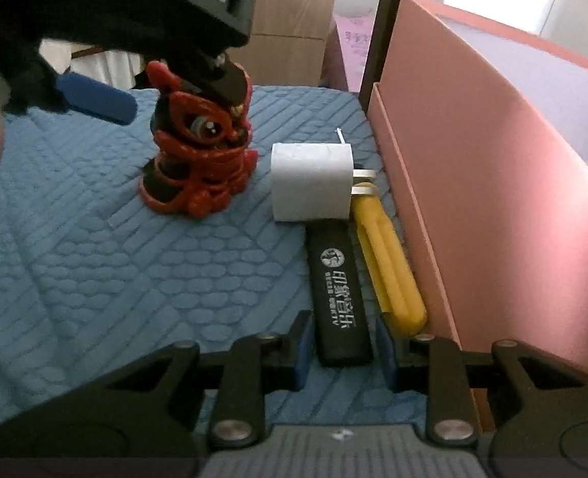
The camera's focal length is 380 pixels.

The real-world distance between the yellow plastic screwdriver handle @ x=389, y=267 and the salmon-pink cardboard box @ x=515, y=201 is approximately 0.082 m.
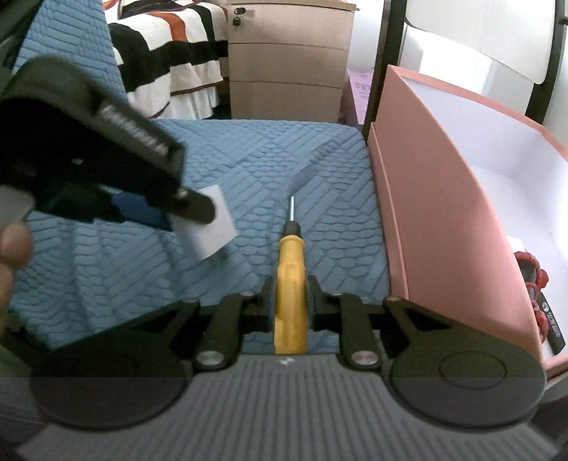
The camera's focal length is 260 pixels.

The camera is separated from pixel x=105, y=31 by 0.242 m.
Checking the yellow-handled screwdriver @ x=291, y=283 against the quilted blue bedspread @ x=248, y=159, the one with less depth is the yellow-handled screwdriver.
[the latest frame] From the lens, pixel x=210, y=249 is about 0.173 m away.
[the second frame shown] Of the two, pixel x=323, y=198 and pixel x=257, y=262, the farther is pixel x=323, y=198.
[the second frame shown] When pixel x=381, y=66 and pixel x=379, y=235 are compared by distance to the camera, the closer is pixel x=379, y=235.
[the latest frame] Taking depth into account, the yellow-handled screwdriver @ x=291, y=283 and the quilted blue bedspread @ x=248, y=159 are 0.211 m apart.
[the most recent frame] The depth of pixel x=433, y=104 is 0.296 m.
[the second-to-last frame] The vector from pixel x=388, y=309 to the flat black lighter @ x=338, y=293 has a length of 0.026 m.
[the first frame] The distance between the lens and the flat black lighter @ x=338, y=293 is 0.183 m.
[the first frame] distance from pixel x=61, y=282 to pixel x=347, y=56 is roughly 1.066 m
